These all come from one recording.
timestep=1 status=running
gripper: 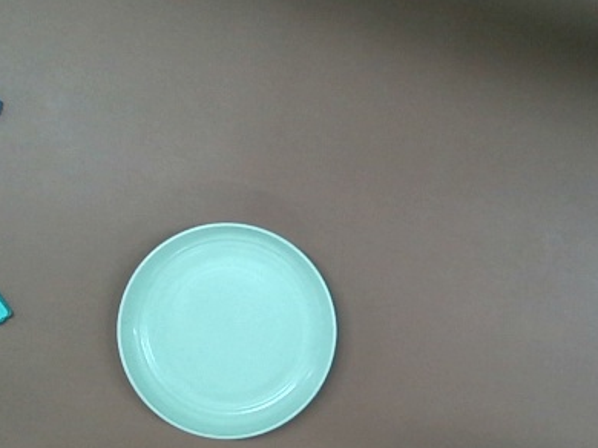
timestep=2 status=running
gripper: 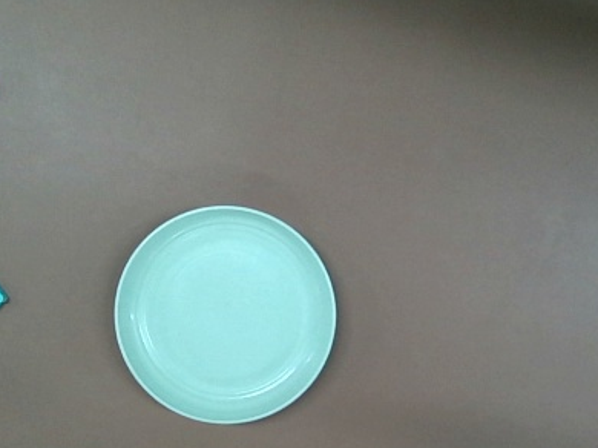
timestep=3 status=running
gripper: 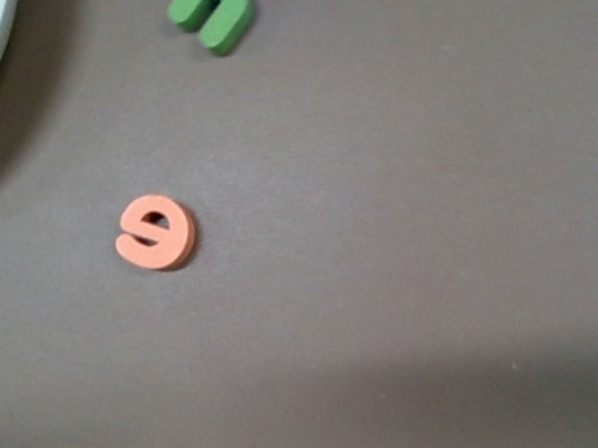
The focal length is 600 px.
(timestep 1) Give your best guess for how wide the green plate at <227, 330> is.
About 20.0 cm
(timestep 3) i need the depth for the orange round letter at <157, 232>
About 20.6 cm
